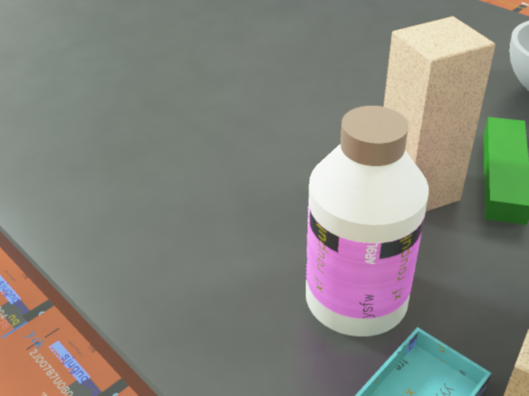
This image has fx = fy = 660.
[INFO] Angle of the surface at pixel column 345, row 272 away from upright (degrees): 0 degrees
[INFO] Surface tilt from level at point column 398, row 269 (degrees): 90 degrees
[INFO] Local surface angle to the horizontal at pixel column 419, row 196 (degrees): 56 degrees
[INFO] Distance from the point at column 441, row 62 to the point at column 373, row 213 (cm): 11 centimetres
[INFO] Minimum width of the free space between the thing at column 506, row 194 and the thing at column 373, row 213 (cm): 8 centimetres
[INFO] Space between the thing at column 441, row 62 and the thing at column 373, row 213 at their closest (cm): 4 centimetres
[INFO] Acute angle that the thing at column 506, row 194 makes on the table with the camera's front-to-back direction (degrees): 14 degrees
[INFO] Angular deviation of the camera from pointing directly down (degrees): 49 degrees
